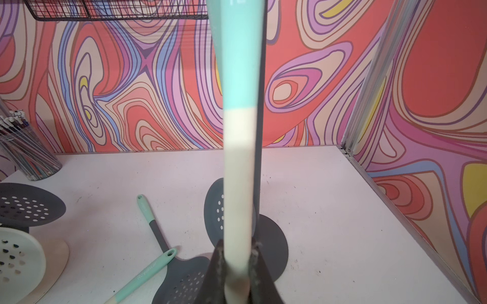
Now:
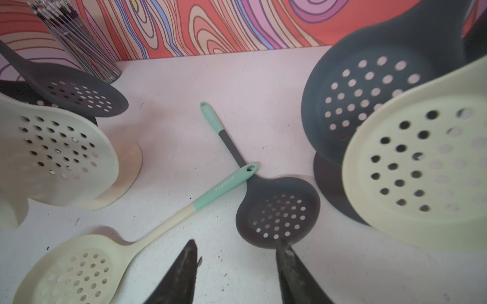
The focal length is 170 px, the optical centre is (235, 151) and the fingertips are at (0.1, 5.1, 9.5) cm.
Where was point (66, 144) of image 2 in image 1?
out of view
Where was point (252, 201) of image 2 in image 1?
[169, 282]
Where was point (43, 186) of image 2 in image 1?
out of view
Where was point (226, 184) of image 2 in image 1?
[148, 271]
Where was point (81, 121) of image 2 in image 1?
[17, 234]
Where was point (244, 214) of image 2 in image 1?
[161, 297]
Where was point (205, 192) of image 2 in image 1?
[127, 282]
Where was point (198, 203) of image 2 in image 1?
[120, 294]
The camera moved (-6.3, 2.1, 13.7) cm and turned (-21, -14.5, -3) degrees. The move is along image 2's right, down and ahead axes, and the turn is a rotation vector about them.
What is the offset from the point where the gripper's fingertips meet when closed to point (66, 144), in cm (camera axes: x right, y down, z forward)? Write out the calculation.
In image 1: out of view, so can't triangulate
Estimated depth ≈ 20.5 cm
Right of the camera = (x − centre x) × depth ÷ focal length = (66 − 235) × 20.5 ÷ 170 = -20.4 cm
Down from the camera = (y − centre y) × depth ÷ focal length = (144 − 151) × 20.5 ÷ 170 = -0.8 cm
Offset = (right, down, depth) − fingertips = (-20.4, -0.8, 20.5) − (0.1, 5.1, 9.5) = (-20.5, -5.9, 11.0) cm
Between the fingers? no
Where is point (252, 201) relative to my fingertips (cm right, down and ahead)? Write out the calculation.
In image 1: (169, 282)
Lens distortion: small
Corrected for the turn = (169, 282) rotated by (21, 14.5, 3) degrees = (218, 196)
Parallax in x = 218 − 252 = -34 px
Pixels from centre = 218 − 235 = -17 px
Depth = (focal length × move right − pixels from centre × move ahead) ÷ parallax = (170 × (-6.3) − (-17) × 13.7) ÷ (-34) = (-1071 − (-232.9)) ÷ (-34) = -838.1 ÷ (-34) = 24.7 cm
Right of the camera ≈ 2.5 cm
Down from the camera ≈ 6.7 cm
Offset = (right, down, depth) − fingertips = (2.5, 6.7, 24.7) − (0.1, 5.1, 9.5) = (2.4, 1.6, 15.2) cm
Between the fingers? no
